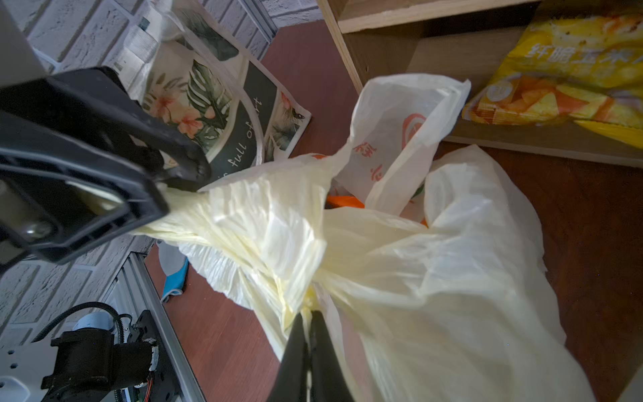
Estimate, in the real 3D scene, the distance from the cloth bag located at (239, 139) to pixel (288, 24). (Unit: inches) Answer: 19.7 inches.
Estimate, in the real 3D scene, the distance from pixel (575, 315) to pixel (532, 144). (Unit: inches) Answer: 5.7 inches.
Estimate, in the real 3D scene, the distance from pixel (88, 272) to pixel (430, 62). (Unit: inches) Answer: 33.6 inches.
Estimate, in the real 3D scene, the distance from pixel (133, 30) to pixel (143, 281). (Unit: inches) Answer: 19.2 inches.
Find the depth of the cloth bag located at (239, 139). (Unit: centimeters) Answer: 32.3 centimeters.
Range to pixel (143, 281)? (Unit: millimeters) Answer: 541 millimeters.
